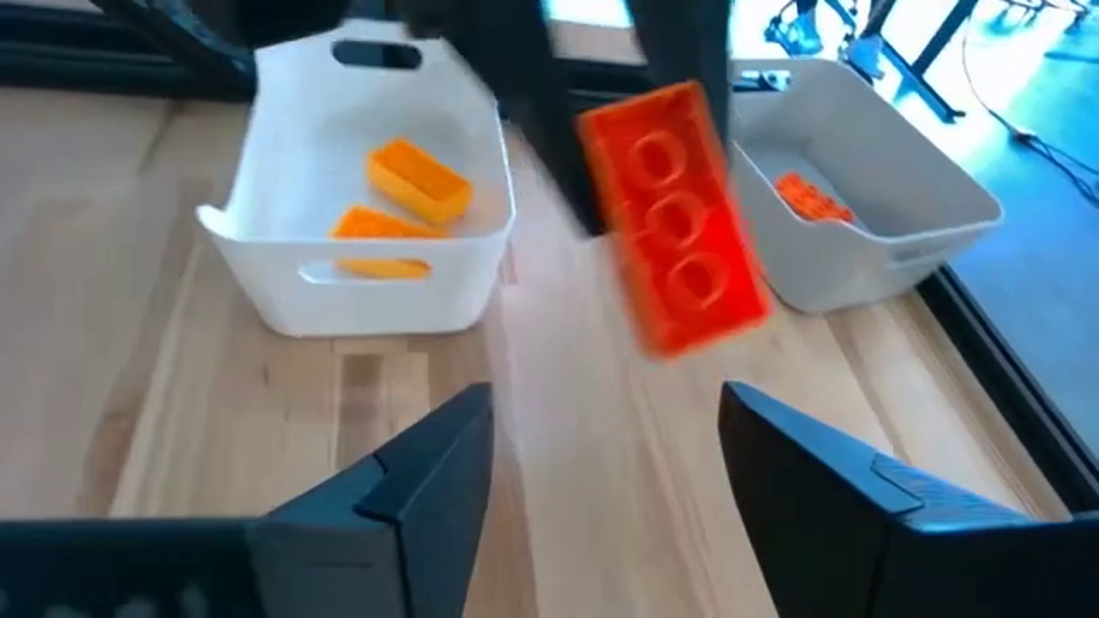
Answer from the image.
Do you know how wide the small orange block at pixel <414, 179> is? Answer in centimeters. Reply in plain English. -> The small orange block at pixel <414, 179> has a width of 3.7cm.
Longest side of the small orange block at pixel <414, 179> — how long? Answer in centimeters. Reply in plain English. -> The overall length of the small orange block at pixel <414, 179> works out to 7.1cm.
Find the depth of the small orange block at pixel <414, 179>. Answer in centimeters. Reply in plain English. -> The camera is separated from the small orange block at pixel <414, 179> by 36.4cm.
